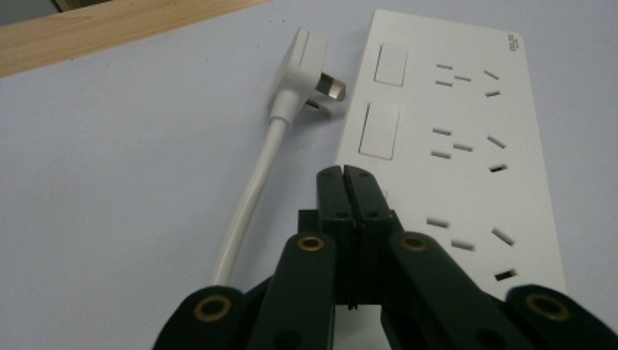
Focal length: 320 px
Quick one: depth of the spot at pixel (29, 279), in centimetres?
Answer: It's roughly 12.6 centimetres from the lens.
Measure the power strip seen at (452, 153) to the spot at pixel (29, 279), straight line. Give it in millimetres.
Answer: roughly 179 millimetres
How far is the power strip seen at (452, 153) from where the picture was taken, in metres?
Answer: The power strip seen at (452, 153) sits about 0.131 metres away.
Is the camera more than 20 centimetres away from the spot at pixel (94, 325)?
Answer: nope
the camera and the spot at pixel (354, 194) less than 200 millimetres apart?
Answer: yep
